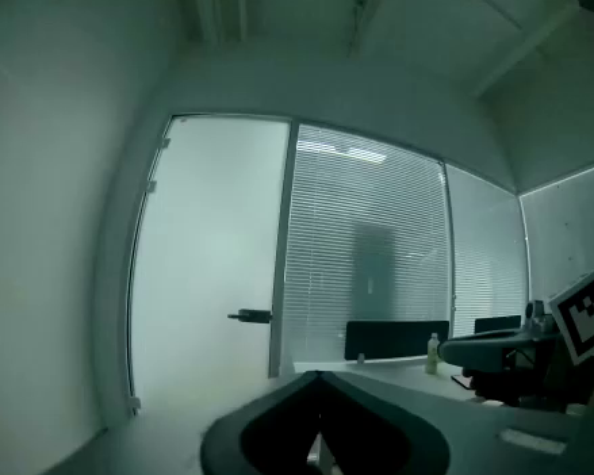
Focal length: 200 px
How far is the door seen at (204,269) from me, looking through this camera, in centimeters?
Answer:
Around 109 cm
Okay, pixel (198,119) versus pixel (133,255): which one's closer to the camera?
Answer:
Pixel (133,255)
I'd like to know which is nearer the camera: pixel (382,344) or pixel (153,175).
Answer:
Pixel (382,344)
Straight-line distance, the door seen at (204,269) to pixel (133,255), in centimeters?
Answer:
Around 48 cm
